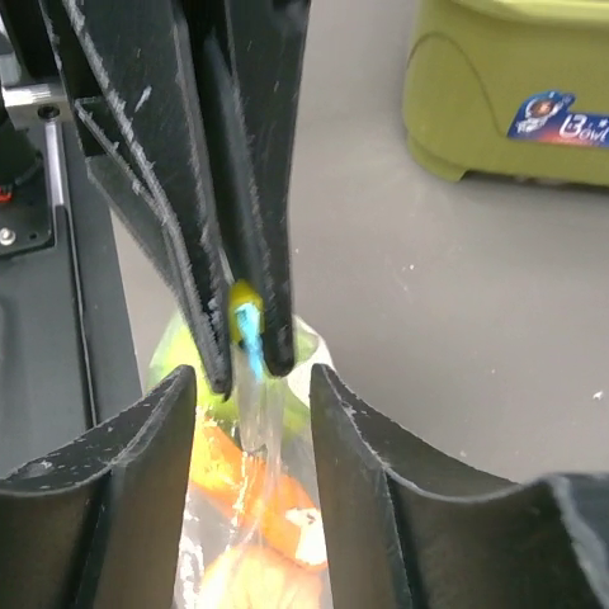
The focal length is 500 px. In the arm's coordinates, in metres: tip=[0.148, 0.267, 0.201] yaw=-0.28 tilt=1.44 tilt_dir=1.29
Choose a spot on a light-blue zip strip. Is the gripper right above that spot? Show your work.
Light-blue zip strip: at (250, 340)
Going straight down, the gripper lands at: (252, 376)
Error right in the image: about 0.000 m
Error up in the image: about -0.008 m (as if seen from straight overhead; perspective puts the point's pixel above the landing spot)
Image right, in the arm's axes = (cos(yaw), sin(yaw)) = (cos(-0.28), sin(-0.28)) = (0.961, -0.276)
Image up, in the arm's axes = (-sin(yaw), cos(yaw)) = (0.276, 0.961)
Move = error right * image right + error up * image up = 0.000 * (0.961, -0.276) + (-0.008) * (0.276, 0.961) = (-0.002, -0.008) m
Goal = tip + move = (0.148, 0.267) + (-0.002, -0.008) = (0.146, 0.259) m
Length of the move = sqrt((-0.002)^2 + (-0.008)^2) = 0.008 m
Lined up (within 0.02 m)? 0.008 < 0.02, so yes
